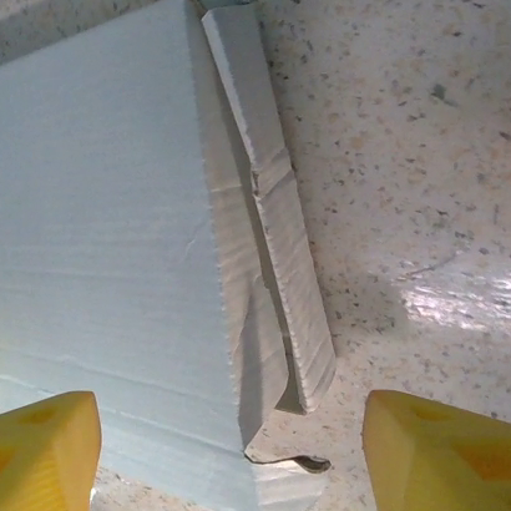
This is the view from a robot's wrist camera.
In the end effector frame, what up/down move lines me up with the box at (101, 185)?
Answer: Up by 1.7 centimetres
What is the projected distance from the fingertips to the box at (101, 185) along the approach direction?
Answer: 7.9 centimetres
I'm aiming for the box at (101, 185): left or right from here?
Answer: Left
